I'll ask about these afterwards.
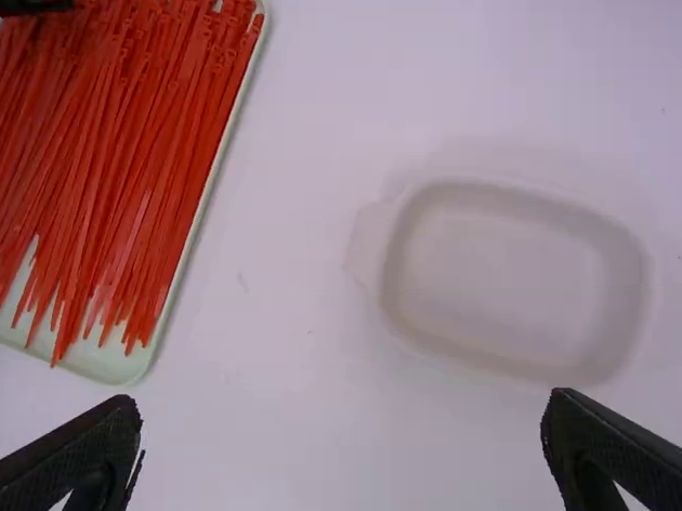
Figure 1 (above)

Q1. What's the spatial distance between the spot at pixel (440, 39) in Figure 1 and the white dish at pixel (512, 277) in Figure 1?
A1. 0.216 m

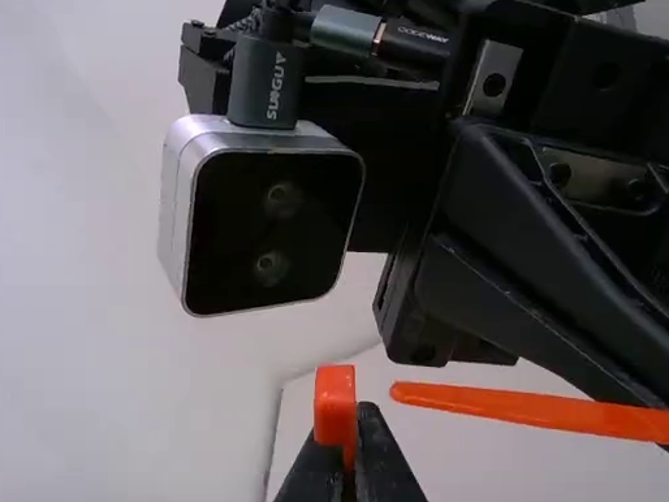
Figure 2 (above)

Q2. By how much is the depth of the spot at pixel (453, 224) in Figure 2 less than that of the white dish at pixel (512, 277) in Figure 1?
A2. 0.218 m

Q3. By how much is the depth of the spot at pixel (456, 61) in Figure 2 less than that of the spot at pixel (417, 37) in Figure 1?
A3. 0.251 m

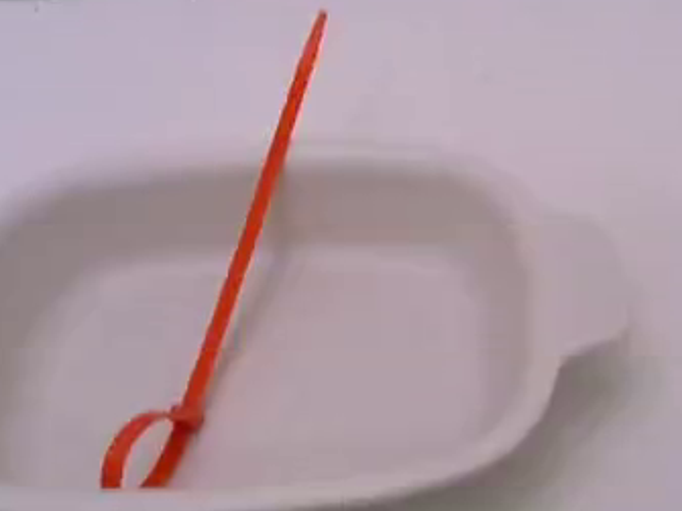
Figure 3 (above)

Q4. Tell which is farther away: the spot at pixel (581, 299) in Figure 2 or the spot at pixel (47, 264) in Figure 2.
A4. the spot at pixel (47, 264) in Figure 2

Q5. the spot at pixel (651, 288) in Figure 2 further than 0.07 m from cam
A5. yes

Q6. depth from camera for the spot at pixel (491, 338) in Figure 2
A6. 0.110 m

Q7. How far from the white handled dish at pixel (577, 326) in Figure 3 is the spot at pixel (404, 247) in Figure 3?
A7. 0.089 m

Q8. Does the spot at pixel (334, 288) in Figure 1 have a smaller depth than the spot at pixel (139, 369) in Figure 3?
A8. no

